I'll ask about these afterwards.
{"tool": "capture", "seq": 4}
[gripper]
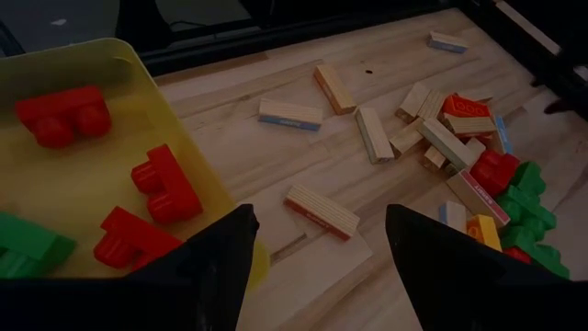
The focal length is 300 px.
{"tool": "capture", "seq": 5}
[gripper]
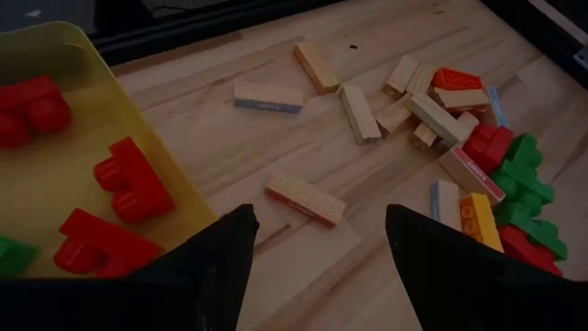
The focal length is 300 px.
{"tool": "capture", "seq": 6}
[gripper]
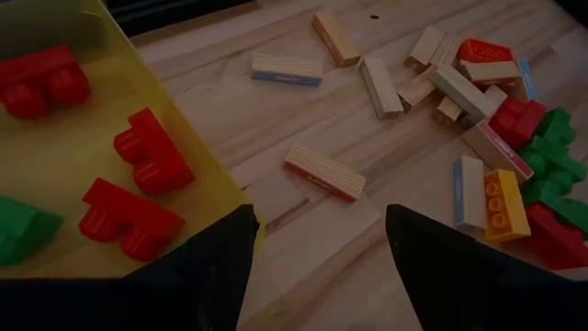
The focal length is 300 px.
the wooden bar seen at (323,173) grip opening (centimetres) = 2.7
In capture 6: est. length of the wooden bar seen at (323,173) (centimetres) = 7.6
